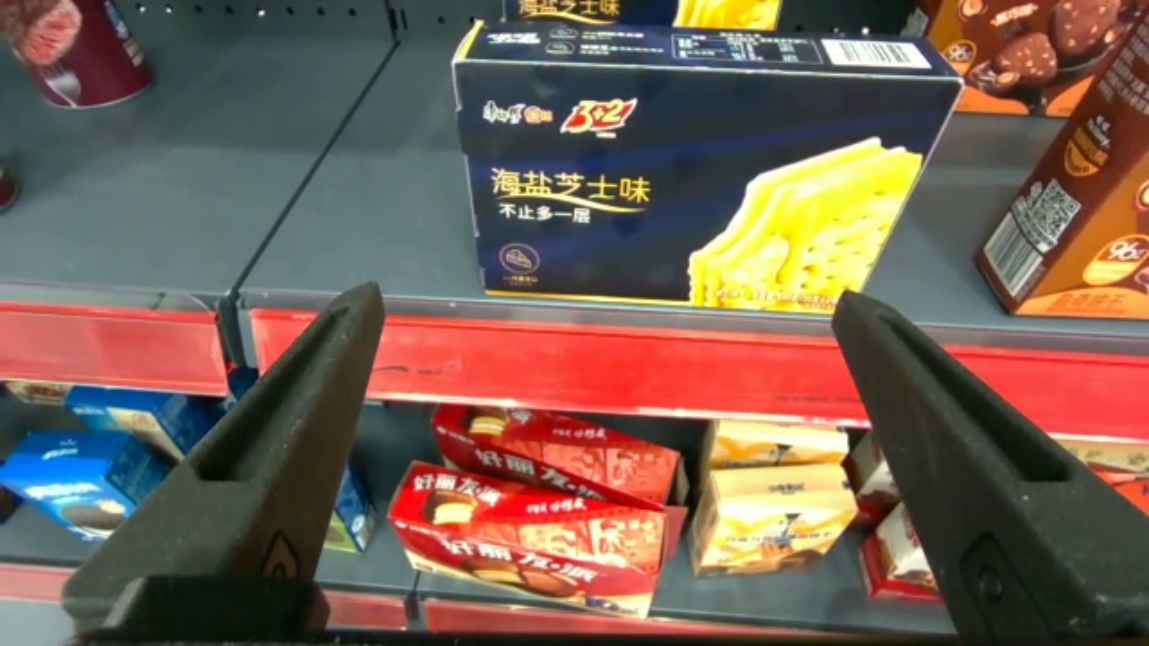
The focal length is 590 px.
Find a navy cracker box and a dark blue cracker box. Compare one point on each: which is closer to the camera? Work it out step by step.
Navy cracker box: pixel (695, 158), depth ≈ 19.6 cm
Dark blue cracker box: pixel (85, 474), depth ≈ 49.4 cm
Depths: 19.6 < 49.4
Closer: navy cracker box
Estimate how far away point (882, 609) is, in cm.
53.3
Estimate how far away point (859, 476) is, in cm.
53.2
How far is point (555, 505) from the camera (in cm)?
49.6
